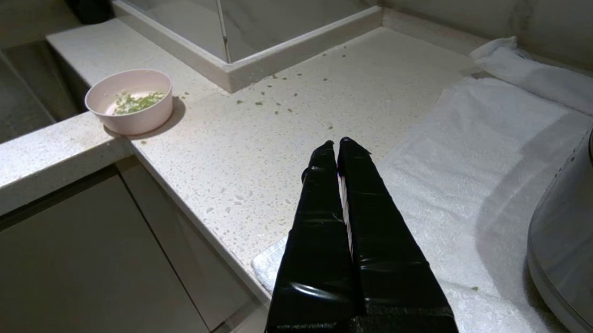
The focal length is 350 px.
Input: Given 11 cm, is the rice cooker at <585, 250> nearer the camera than that?
Output: No.
Input: how far away is the rice cooker at <585, 250> from the spot at <504, 201>
(Unit: cm) Digits only.
Output: 16
Input: Tell me how far into the scene the pale pink bowl at <130, 101> sits, measured from the camera. (Unit: cm) Digits only.
Output: 55
Input: Given 40 cm, is the spot at <24, 284> nearer the camera than that?
Output: No.
Input: Quick one: depth of the spot at <430, 125>? (Unit: cm) Digits only.
Output: 49
